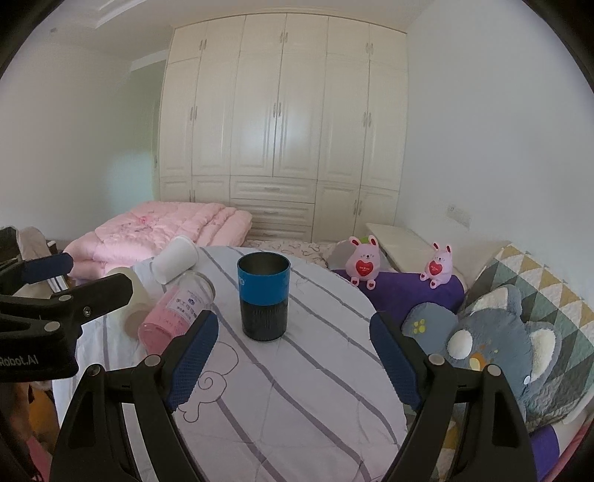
Q1. Estimate how far from the lens the surface at [334, 202] is.
(1) 2.0 m
(2) 1.0 m
A1. (1)

Q2. Estimate how far from the lens the surface at [349, 90] is.
(1) 1.6 m
(2) 3.1 m
A2. (1)

Q3. Estimate how far from the lens the surface at [130, 176] is.
(1) 1.0 m
(2) 2.2 m
A3. (2)

Q4. Estimate how far from the lens the surface at [465, 357] is.
(1) 1.0 m
(2) 0.5 m
A4. (2)

Q5. Estimate how far from the lens the surface at [233, 104] is.
(1) 0.8 m
(2) 1.7 m
A5. (2)

